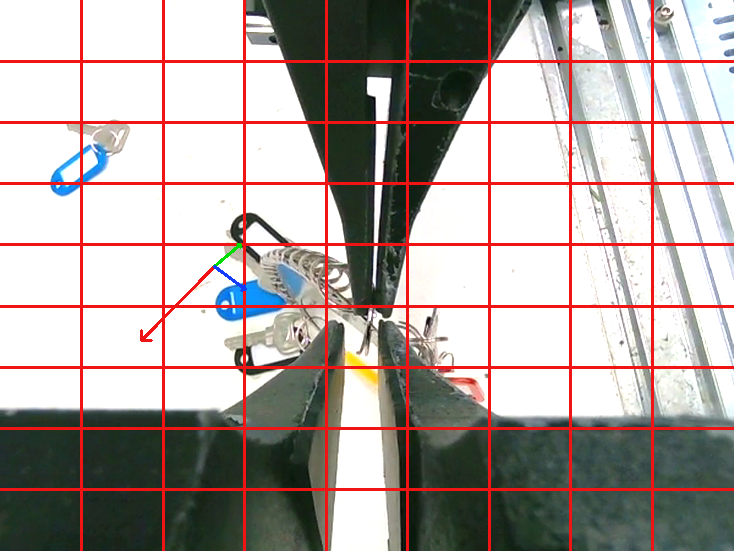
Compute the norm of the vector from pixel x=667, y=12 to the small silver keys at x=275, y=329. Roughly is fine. I get 12in.
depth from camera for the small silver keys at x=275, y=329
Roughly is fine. I'd say 11in.
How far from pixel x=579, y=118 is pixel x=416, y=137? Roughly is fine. Best guess: 9in.
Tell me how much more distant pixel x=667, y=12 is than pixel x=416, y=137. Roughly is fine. 7in farther.
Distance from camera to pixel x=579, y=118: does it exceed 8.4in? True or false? True
